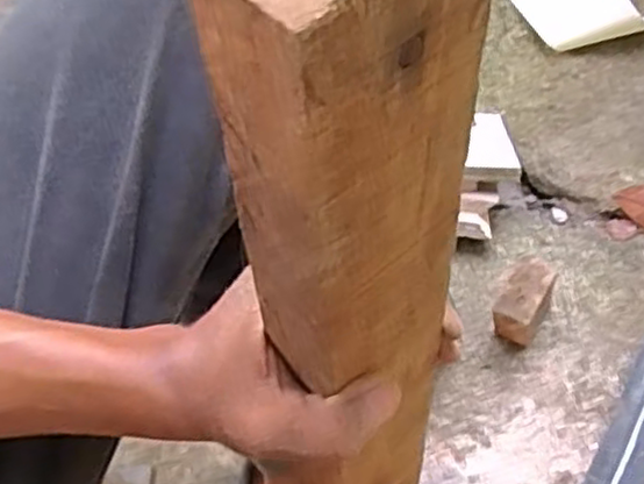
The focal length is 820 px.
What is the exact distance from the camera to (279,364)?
1.004 ft

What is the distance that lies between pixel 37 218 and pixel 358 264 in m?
0.210

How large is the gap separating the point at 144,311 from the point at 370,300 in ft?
0.549

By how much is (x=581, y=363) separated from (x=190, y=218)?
53.0 centimetres

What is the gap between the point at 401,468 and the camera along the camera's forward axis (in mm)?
421

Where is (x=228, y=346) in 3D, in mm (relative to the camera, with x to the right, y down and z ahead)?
(-35, 39, 317)

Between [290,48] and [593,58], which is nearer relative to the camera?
[290,48]

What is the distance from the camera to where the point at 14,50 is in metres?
0.399

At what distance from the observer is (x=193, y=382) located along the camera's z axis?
1.091ft

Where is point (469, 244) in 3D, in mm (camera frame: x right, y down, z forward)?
(157, 3, 860)

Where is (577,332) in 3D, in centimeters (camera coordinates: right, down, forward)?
(26.0, 9.2, 81.2)

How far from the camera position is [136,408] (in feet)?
1.105

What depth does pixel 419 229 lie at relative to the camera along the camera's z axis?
0.815 ft

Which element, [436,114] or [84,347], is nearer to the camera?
[436,114]

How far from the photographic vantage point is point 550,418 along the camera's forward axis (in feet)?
2.553

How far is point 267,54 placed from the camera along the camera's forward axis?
16.7cm

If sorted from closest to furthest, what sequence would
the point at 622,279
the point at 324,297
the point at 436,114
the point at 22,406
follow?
the point at 436,114, the point at 324,297, the point at 22,406, the point at 622,279

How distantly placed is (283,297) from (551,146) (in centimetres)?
72.3

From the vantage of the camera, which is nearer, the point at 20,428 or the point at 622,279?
the point at 20,428

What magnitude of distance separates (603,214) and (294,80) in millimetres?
796

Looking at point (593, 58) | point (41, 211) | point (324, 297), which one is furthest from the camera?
point (593, 58)

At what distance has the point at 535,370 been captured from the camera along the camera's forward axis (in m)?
0.798

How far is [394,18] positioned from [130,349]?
0.223 m
